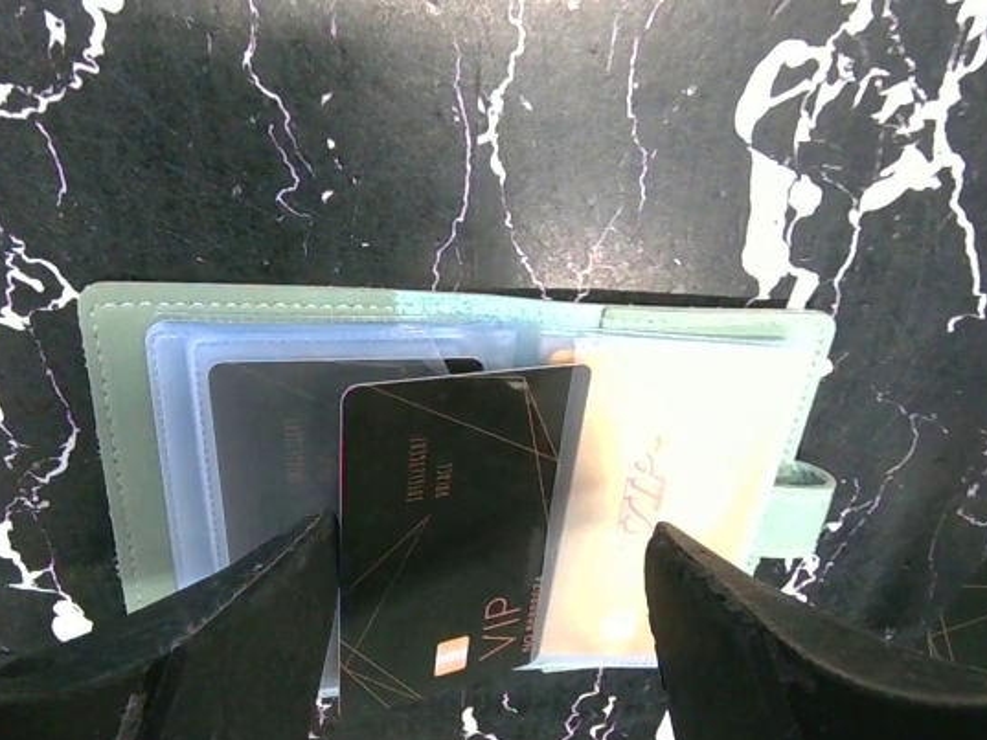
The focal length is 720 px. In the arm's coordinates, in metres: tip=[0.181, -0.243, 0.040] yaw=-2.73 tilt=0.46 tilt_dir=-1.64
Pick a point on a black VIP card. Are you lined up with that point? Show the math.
Black VIP card: at (451, 458)
Where the gripper would land: (482, 519)
Offset right in the image ≈ -0.006 m
Offset up in the image ≈ 0.016 m
Image right, in the arm's axes = (cos(yaw), sin(yaw)) = (cos(-2.73), sin(-2.73)) = (-0.916, -0.400)
Image up, in the arm's axes = (-sin(yaw), cos(yaw)) = (0.400, -0.916)
Move = offset right × image right + offset up × image up = -0.006 × (-0.916, -0.400) + 0.016 × (0.400, -0.916) = (0.012, -0.012) m
Goal = tip + move = (0.181, -0.243) + (0.012, -0.012) = (0.193, -0.255) m
Distance to move = √(0.012² + (-0.012)²) = 0.017 m
Lined up (within 0.02 m)? 0.017 < 0.02, so yes
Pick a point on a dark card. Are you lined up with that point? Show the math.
Dark card: at (276, 408)
Where the gripper would land: (482, 519)
Offset right in the image ≈ -0.039 m
Offset up in the image ≈ 0.028 m
Image right, in the arm's axes = (cos(yaw), sin(yaw)) = (cos(-2.73), sin(-2.73)) = (-0.916, -0.400)
Image up, in the arm's axes = (-sin(yaw), cos(yaw)) = (0.400, -0.916)
Move = offset right × image right + offset up × image up = -0.039 × (-0.916, -0.400) + 0.028 × (0.400, -0.916) = (0.047, -0.010) m
Goal = tip + move = (0.181, -0.243) + (0.047, -0.010) = (0.228, -0.253) m
Distance to move = √(0.047² + (-0.010)²) = 0.048 m
Lined up (within 0.02 m)? 0.048 ≥ 0.02, so no
